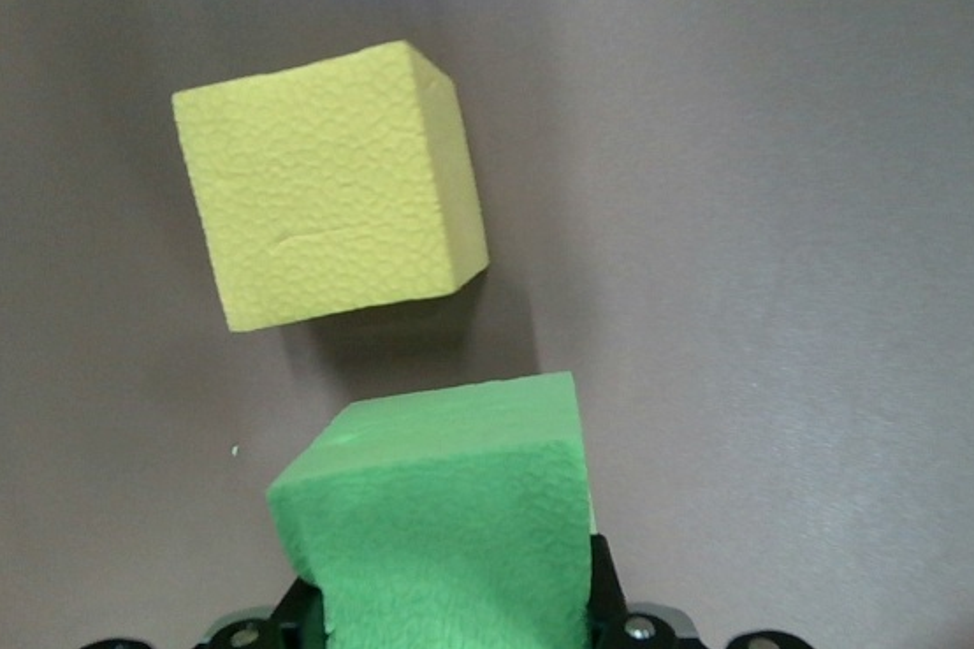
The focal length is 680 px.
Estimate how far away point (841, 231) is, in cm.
20.7
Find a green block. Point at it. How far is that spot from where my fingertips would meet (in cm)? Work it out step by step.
Where the fingertips would meet: at (463, 563), depth ≈ 16.4 cm
Green block: at (436, 510), depth ≈ 13.1 cm
Forward = object depth - fingertip depth = 13.1 - 16.4 = -3.3 cm
Right of the fingertips ≈ -0.3 cm
Down from the fingertips ≈ -2.2 cm
Straight-line distance = sqrt(forward^2 + right^2 + down^2) = sqrt((-3.3)^2 + (-0.3)^2 + (-2.2)^2) = 4.0 cm
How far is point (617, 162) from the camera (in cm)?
21.2
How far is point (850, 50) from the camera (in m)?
0.20
